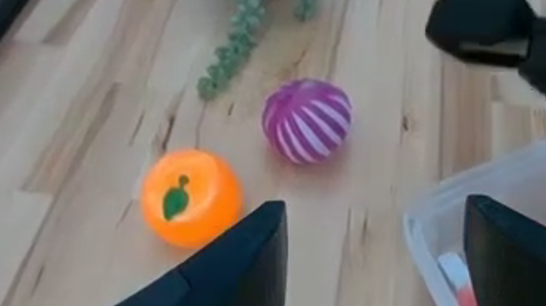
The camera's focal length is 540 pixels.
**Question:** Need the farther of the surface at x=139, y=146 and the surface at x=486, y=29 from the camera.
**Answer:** surface at x=139, y=146

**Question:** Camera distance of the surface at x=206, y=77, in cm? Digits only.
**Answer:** 37.8

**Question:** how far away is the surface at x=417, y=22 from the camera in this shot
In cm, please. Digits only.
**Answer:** 41.3

